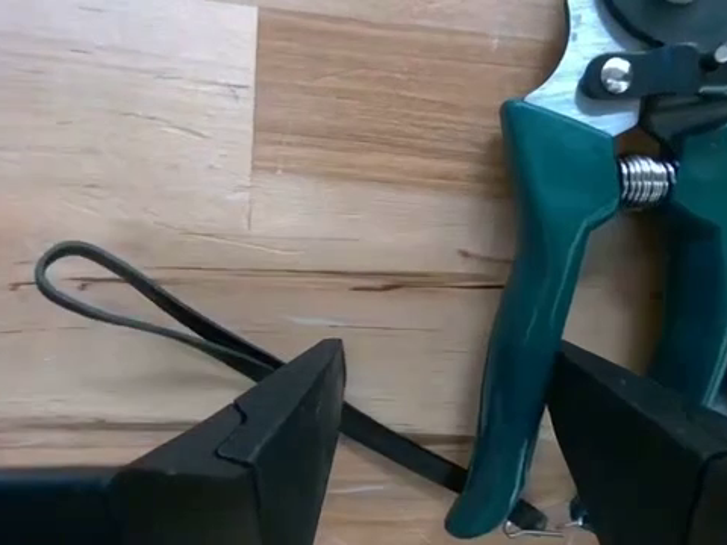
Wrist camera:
- Depth comparison between pixel [20, 371] and pixel [708, 383]: which is farther?
- pixel [20, 371]
- Do you think the pruners at [638, 197] or pixel [430, 362] is closer to the camera?
- the pruners at [638, 197]
- Is the thin dark loop strap at [170, 309] more than 200 millimetres from where the picture was taken?
- nope
- Is the gap between the camera and pixel [362, 286] smaller than 200 millimetres?
- yep
